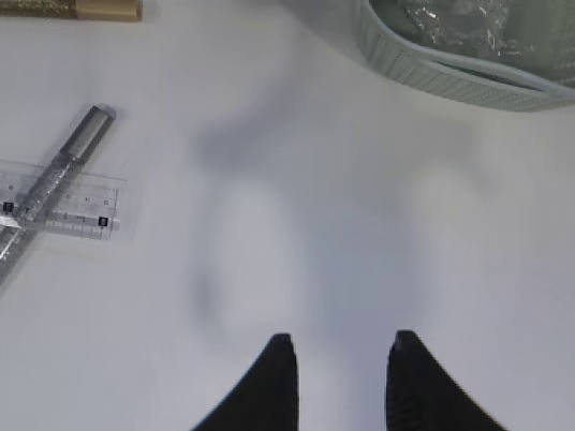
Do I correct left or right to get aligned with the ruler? left
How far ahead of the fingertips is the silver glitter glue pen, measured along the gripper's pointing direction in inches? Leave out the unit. 7.1
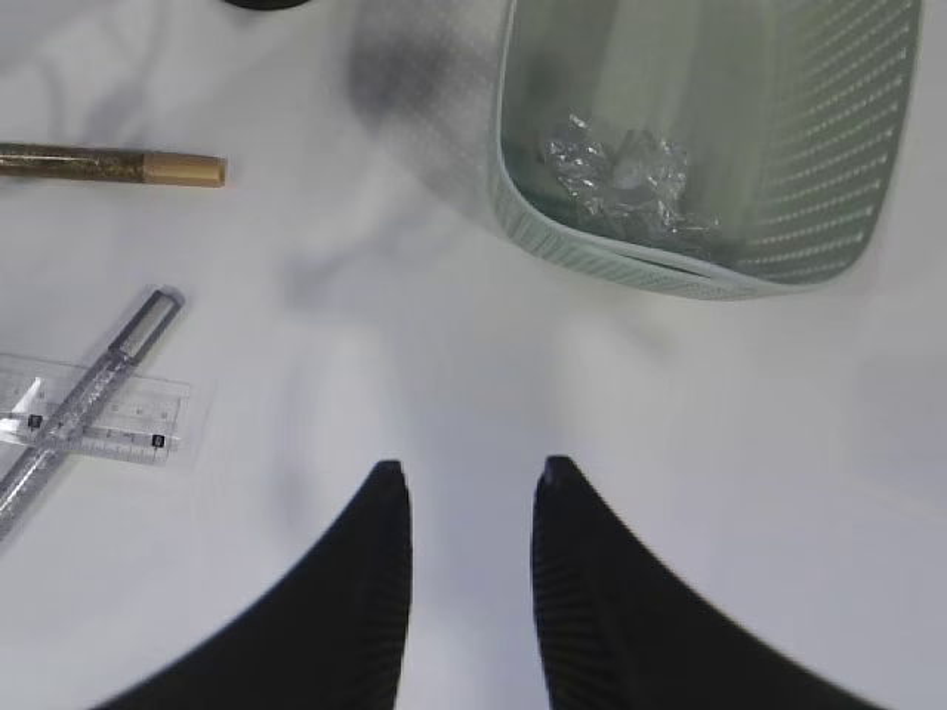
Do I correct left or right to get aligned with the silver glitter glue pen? left
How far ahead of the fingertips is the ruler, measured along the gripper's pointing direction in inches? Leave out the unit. 6.8
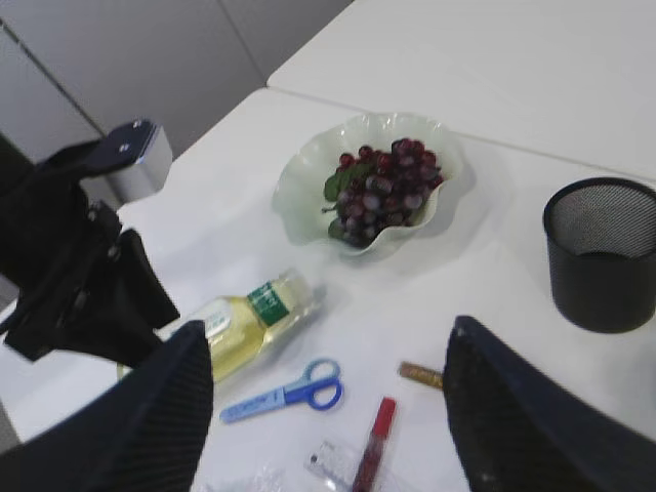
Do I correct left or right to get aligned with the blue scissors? left
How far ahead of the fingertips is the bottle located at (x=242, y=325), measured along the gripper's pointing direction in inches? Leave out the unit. 12.9
